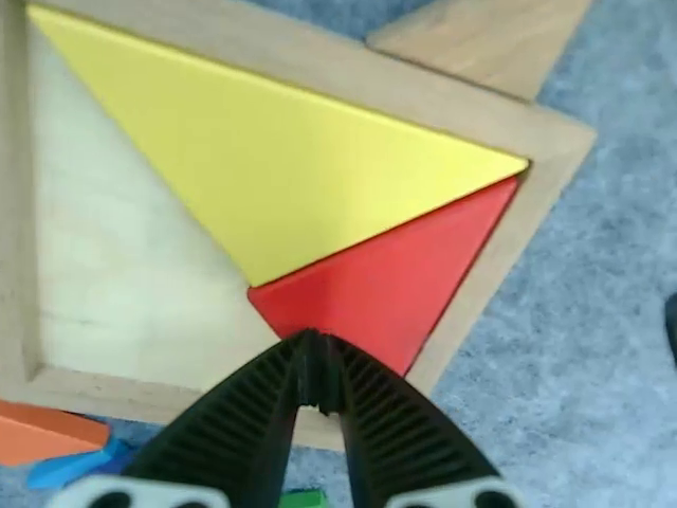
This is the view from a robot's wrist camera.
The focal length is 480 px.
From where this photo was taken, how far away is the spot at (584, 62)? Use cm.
9.8 cm
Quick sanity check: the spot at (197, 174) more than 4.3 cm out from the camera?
Yes
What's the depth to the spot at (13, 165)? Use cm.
9.7 cm
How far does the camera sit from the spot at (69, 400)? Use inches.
5.4 in
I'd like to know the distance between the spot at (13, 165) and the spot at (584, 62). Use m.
0.118 m
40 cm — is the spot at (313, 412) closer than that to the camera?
Yes
